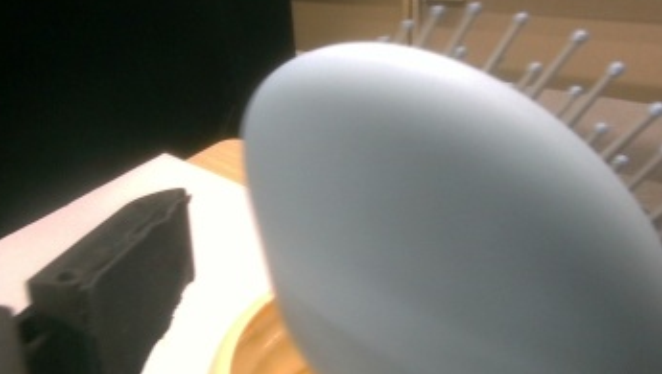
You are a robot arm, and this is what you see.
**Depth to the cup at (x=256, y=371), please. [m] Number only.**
0.182

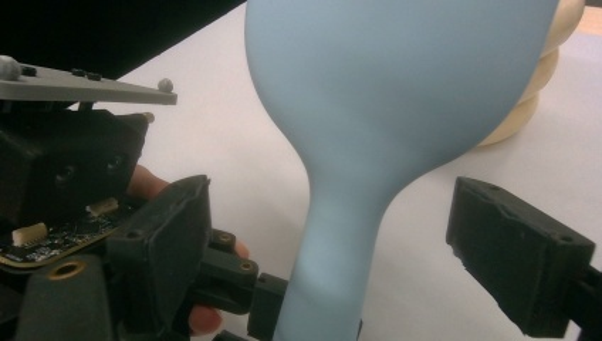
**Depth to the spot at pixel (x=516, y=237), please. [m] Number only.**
0.065

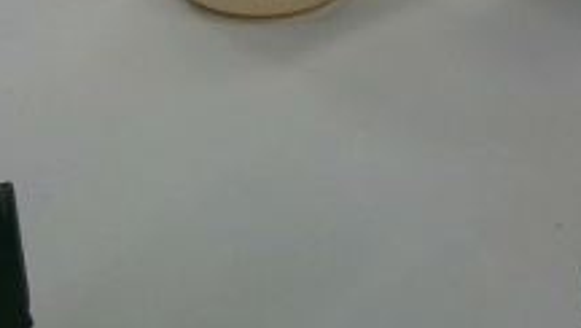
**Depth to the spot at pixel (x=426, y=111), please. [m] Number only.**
0.242

